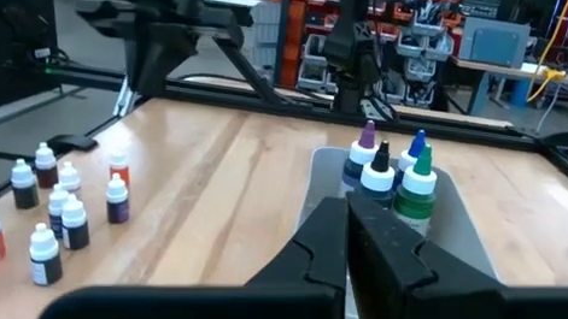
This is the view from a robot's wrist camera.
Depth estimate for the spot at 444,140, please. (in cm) 69.5 cm
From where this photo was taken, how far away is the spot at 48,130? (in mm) 2441 mm
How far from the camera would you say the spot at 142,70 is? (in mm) 420 mm
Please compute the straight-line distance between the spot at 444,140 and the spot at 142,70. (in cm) 52.3 cm
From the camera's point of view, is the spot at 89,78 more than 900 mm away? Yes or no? no
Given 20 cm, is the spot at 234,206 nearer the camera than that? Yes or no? no
